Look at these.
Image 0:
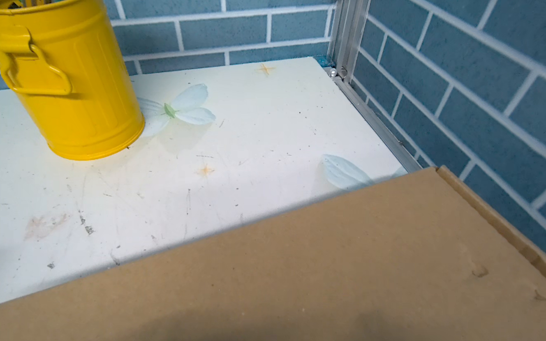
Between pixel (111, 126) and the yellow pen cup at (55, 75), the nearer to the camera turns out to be the yellow pen cup at (55, 75).
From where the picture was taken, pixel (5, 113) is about 0.31 meters away.
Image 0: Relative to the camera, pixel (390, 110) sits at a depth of 0.40 meters.
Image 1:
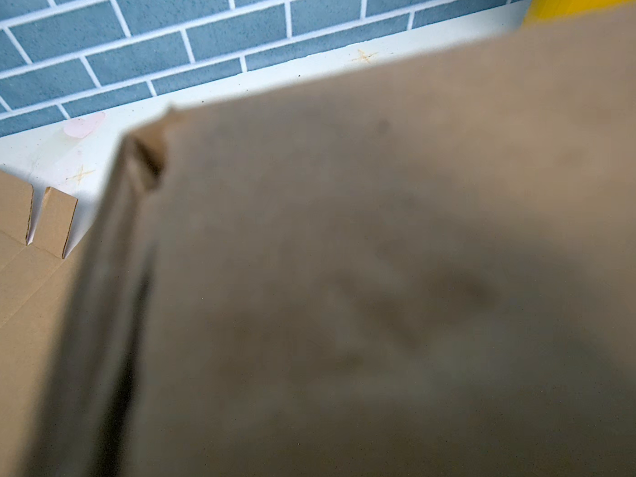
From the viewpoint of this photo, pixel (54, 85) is 0.35 meters away.
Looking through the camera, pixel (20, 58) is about 0.32 meters away.
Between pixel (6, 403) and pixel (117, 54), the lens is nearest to pixel (6, 403).
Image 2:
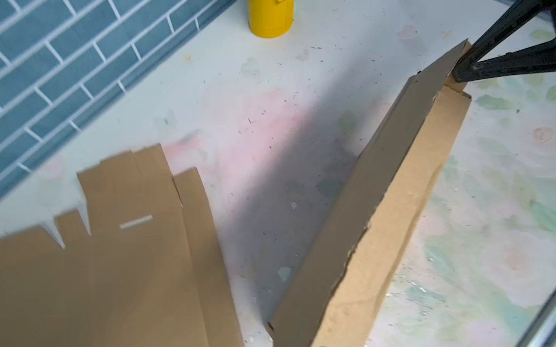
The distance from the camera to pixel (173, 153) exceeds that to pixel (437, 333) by 0.12 meters.
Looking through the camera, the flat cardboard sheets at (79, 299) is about 0.33 meters away.
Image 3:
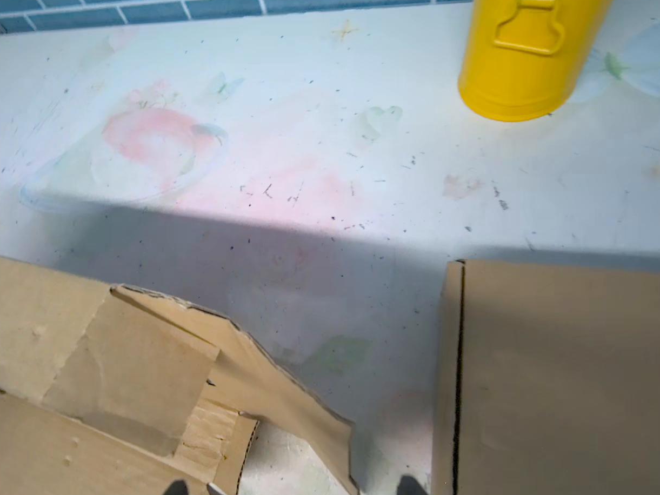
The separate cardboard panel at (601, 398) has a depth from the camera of 0.19 meters.
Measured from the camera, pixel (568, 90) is 0.34 meters away.
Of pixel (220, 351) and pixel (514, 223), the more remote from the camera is pixel (514, 223).
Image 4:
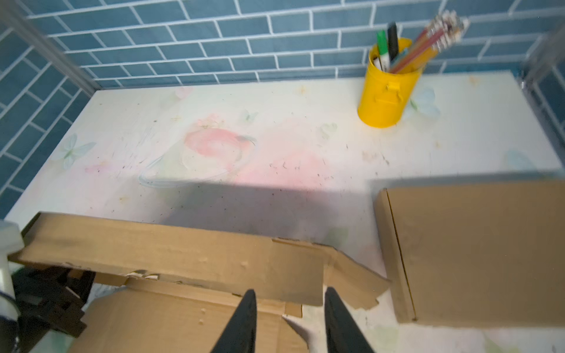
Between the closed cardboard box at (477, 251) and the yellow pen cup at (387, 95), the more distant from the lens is the yellow pen cup.
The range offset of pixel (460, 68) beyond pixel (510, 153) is 0.12 meters.
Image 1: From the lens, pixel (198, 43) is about 0.37 meters away.
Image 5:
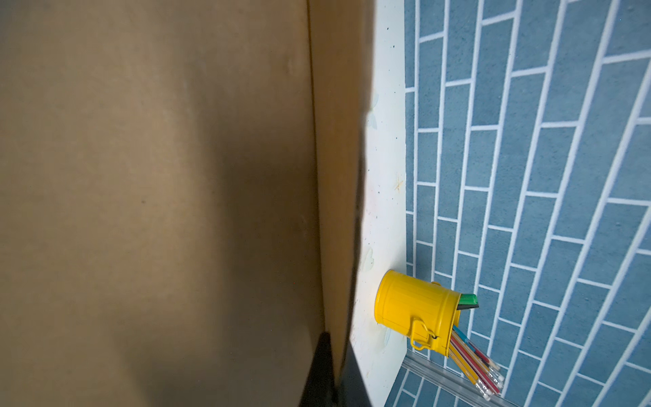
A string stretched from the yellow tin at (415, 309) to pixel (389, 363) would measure 0.24 meters.
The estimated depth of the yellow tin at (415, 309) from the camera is 0.35 meters.
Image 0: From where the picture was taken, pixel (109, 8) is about 0.35 meters away.
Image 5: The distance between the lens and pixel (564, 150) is 0.31 meters.
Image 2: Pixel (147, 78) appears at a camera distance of 0.53 meters.
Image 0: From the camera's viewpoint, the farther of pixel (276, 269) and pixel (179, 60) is pixel (179, 60).
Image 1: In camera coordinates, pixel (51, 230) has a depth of 0.22 meters.
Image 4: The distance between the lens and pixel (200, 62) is 0.55 meters.
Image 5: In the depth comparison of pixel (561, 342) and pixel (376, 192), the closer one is pixel (376, 192).
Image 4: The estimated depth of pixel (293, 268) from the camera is 0.17 meters.
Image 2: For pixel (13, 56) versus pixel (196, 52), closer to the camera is pixel (13, 56).
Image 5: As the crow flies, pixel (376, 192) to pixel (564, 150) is 0.26 meters.
